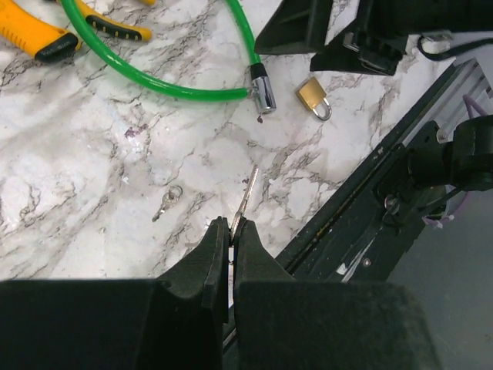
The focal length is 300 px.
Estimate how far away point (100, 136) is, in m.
0.29
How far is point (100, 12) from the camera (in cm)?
29.9
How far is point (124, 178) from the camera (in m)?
0.29
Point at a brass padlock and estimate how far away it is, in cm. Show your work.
Location: (313, 95)
Endpoints: (303, 83), (330, 117)
Apparent size = √((330 − 303)² + (117 − 83)²) = 43 px
Physical size ≈ 6.1 cm
Depth = focal length × physical size ÷ apparent size = 300 × 6.1 ÷ 43 = 42.6 cm
